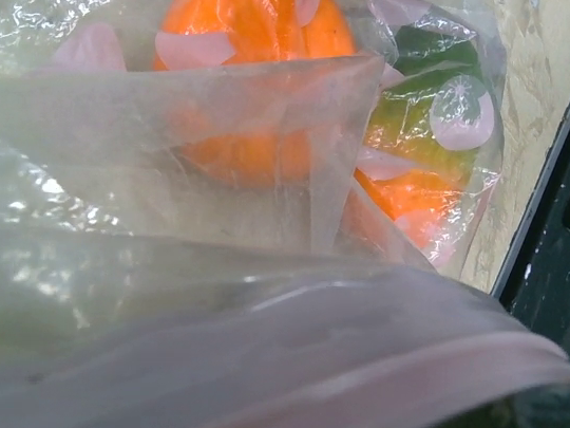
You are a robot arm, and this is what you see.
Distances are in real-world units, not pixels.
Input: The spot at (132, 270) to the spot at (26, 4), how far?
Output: Approximately 4.3 in.
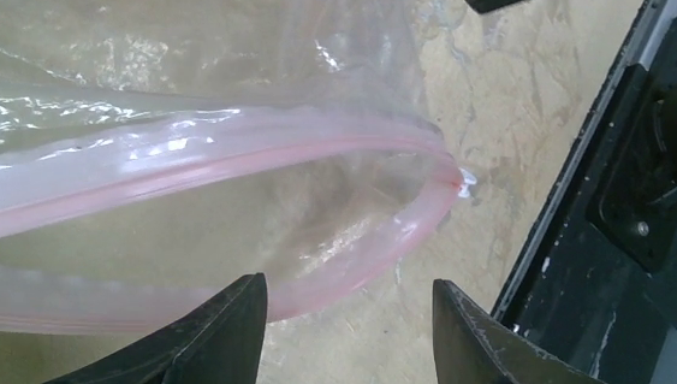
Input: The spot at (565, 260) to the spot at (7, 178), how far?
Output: Approximately 11.3 in.
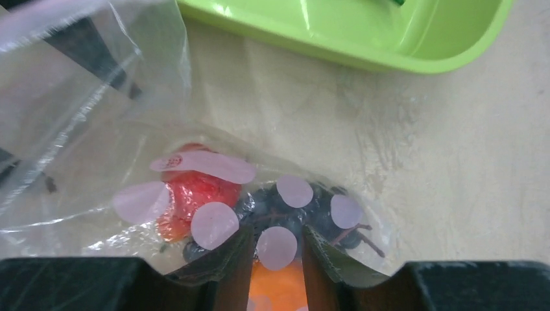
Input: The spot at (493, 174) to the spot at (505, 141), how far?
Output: Approximately 1.4 in.
